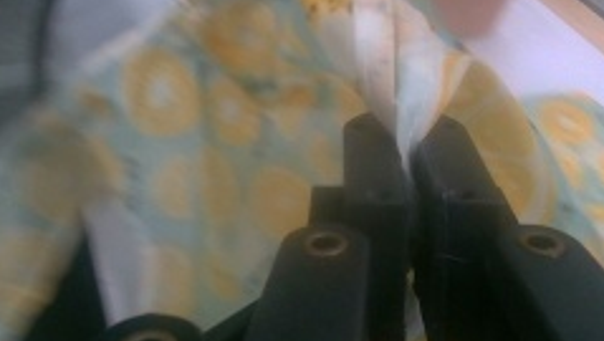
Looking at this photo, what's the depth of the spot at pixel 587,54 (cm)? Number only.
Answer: 53
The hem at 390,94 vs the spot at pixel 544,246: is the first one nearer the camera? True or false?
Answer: False.
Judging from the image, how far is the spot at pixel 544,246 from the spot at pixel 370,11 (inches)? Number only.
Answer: 2
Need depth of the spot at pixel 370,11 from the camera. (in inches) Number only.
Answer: 4
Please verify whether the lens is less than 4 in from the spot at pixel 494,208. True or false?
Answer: True.
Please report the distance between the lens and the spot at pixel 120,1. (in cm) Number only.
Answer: 47
